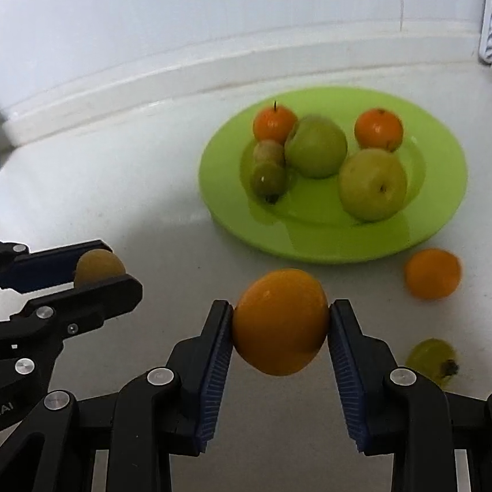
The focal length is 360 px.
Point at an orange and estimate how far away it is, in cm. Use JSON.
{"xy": [282, 312], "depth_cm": 10.7}
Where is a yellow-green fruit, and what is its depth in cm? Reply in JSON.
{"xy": [434, 357], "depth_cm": 15.9}
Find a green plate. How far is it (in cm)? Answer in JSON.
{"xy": [308, 226], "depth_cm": 24.7}
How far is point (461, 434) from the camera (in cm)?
6.1
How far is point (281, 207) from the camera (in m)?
0.268
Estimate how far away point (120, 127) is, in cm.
40.2
